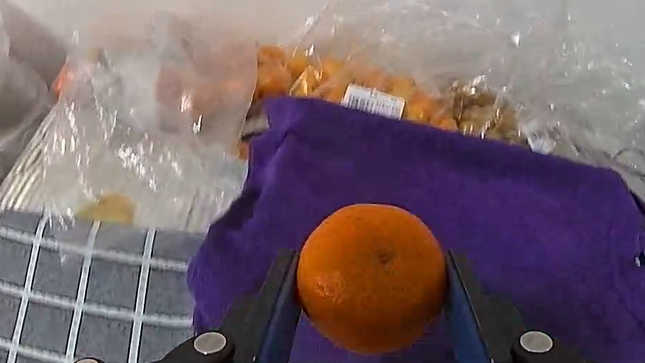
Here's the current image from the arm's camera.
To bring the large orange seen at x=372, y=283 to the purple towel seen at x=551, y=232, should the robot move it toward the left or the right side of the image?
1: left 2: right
2
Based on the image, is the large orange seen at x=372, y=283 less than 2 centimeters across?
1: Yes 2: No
2
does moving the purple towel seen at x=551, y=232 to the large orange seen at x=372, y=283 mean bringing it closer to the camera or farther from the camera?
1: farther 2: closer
2
